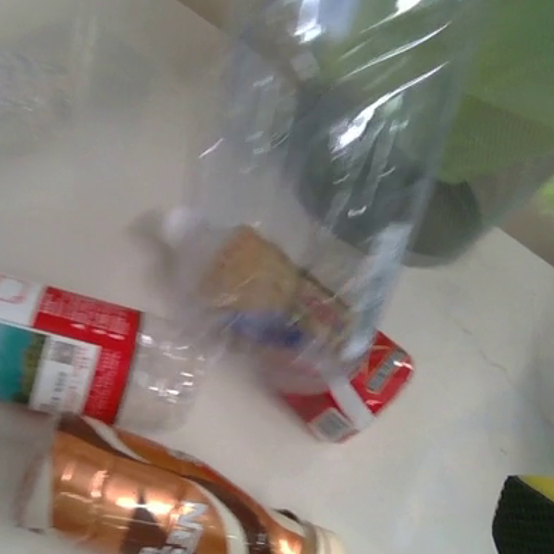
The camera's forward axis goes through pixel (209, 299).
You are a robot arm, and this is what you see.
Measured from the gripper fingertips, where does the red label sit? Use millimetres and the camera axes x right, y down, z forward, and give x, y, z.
[-90, -14, 174]
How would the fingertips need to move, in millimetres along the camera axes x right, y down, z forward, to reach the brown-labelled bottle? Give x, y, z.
[-20, 54, 146]
